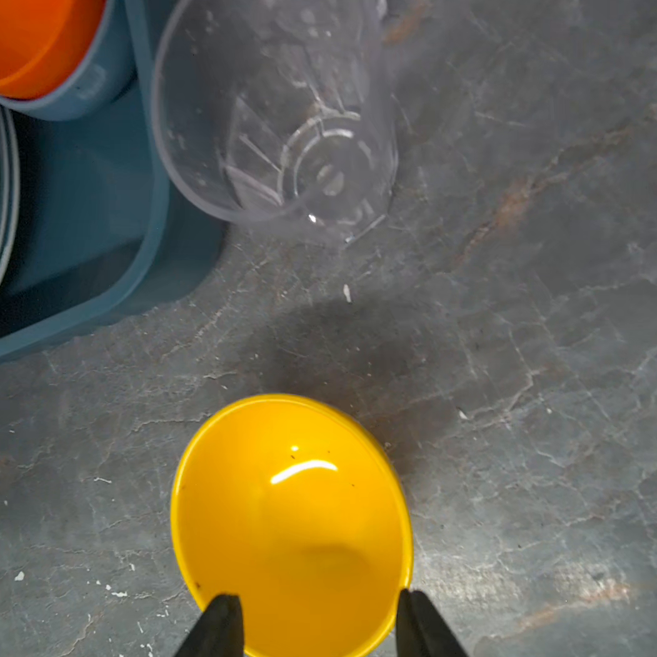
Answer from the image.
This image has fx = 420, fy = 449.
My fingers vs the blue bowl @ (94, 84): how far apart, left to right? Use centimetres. 11.4 centimetres left.
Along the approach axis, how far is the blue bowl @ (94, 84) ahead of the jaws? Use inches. About 8.0 inches.
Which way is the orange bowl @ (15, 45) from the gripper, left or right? Left.
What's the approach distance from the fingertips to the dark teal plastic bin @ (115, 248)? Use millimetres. About 210 millimetres.
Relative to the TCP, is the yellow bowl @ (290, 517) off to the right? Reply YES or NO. NO.
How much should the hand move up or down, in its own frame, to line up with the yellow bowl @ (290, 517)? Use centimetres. 7.2 centimetres down.
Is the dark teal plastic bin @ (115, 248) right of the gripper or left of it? Left.
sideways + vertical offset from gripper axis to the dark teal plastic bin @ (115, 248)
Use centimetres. 12.3 centimetres left and 3.3 centimetres up.
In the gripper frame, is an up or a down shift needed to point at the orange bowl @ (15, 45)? Up.
